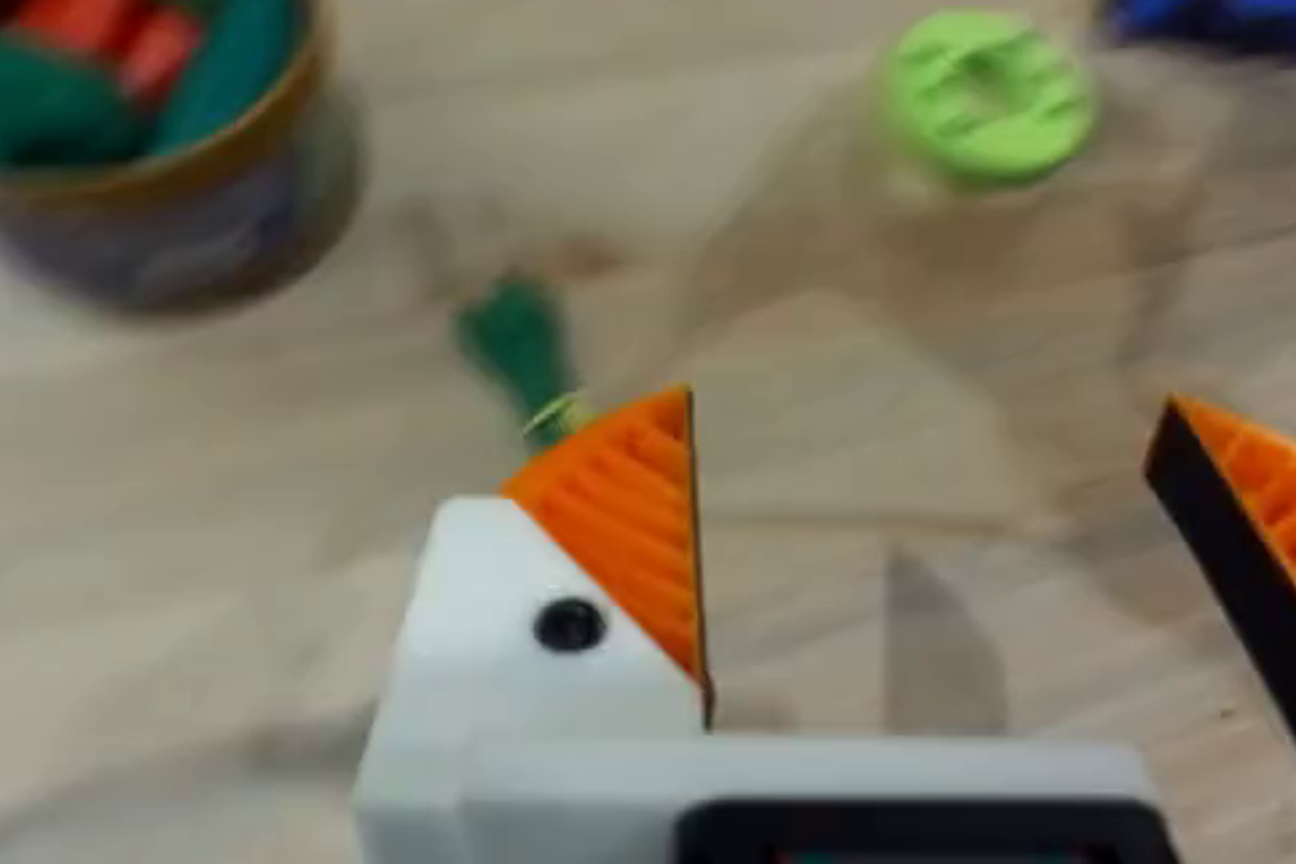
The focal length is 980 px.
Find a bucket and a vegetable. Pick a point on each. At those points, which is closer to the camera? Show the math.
Bucket: at (92, 97), depth: about 29.3 cm
Vegetable: at (513, 342), depth: about 36.3 cm
Compare the depths: 29.3 < 36.3
Closer to the camera: bucket
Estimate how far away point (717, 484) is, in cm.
35.8
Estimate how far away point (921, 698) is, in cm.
34.7
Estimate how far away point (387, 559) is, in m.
0.333
